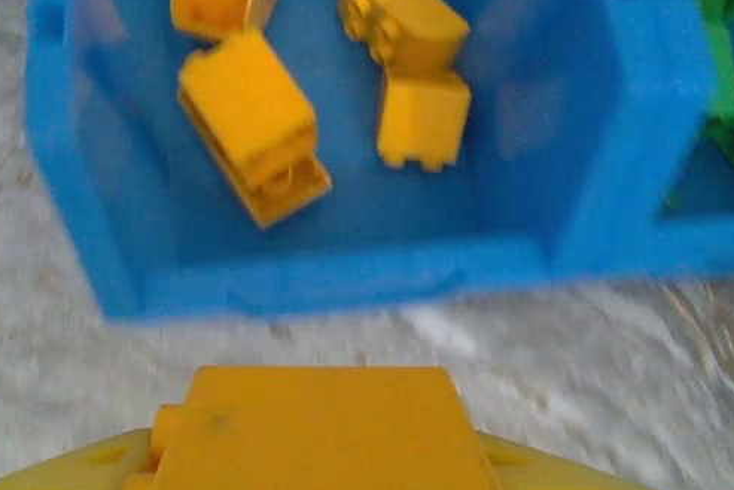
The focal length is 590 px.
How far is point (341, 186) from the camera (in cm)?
24.5
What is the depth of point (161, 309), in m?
0.18
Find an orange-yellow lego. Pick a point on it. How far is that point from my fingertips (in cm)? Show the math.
Where the fingertips would meet: pixel (304, 465), depth ≈ 9.3 cm
Orange-yellow lego: pixel (250, 113), depth ≈ 19.2 cm
Forward = object depth − fingertip depth = 19.2 − 9.3 = 9.9 cm
Right of the fingertips ≈ -1.6 cm
Down from the fingertips ≈ -7.8 cm
Straight-line distance = √(forward² + right² + down²) = √(9.9² + (-1.6)² + (-7.8)²) = 12.7 cm
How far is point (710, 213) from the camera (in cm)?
24.4
